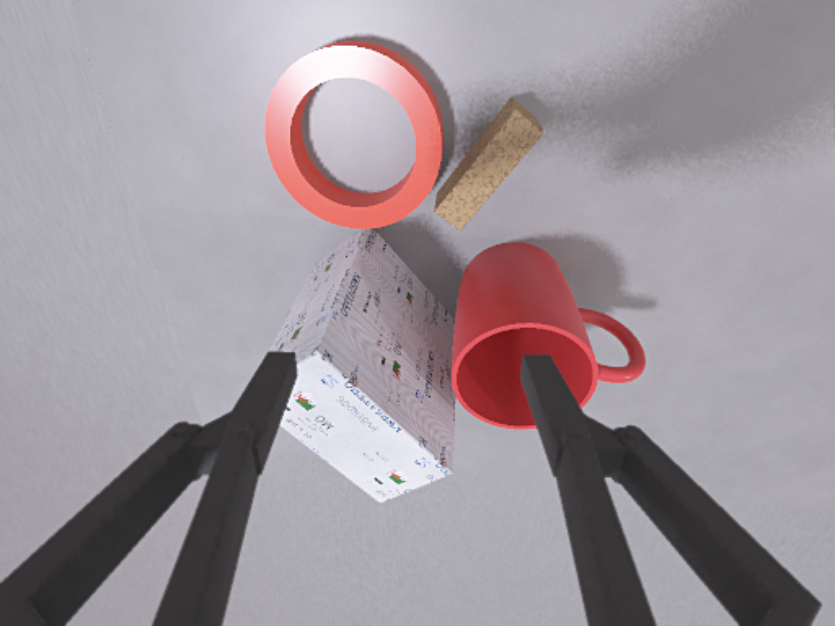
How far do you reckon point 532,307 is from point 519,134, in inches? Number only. 3.8
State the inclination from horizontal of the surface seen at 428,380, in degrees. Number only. 90
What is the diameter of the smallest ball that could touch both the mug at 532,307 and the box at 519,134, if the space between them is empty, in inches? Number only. 1.3
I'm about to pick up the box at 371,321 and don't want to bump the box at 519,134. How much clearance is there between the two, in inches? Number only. 2.0
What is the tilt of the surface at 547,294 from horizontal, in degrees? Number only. 89
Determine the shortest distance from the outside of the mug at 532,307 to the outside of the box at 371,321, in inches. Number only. 0.4
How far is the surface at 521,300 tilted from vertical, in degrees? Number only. 1
